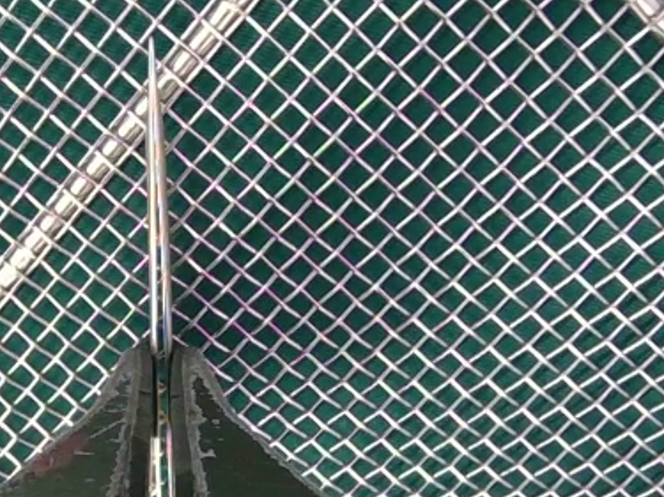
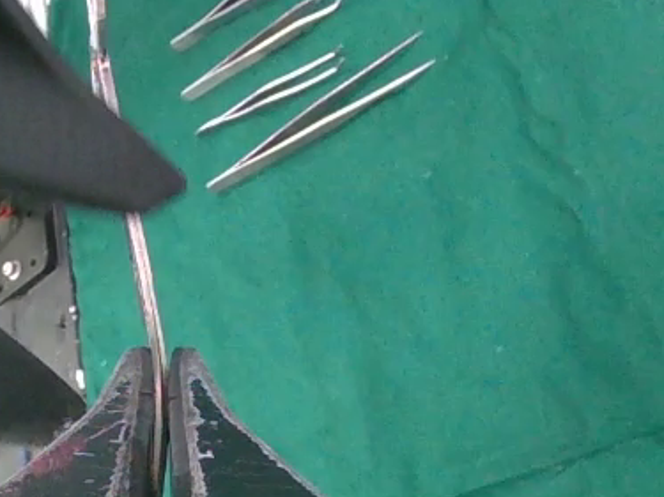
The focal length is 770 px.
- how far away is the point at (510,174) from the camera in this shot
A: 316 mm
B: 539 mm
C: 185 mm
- A
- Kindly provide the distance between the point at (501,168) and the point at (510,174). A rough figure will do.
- 4 mm.
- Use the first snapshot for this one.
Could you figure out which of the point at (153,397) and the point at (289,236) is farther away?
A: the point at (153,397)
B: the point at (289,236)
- B
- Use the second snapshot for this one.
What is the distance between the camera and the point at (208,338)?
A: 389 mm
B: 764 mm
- A
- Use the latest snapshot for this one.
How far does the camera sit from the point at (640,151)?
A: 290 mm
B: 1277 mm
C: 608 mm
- A
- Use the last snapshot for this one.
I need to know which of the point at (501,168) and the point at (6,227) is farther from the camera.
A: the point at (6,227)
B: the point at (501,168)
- A
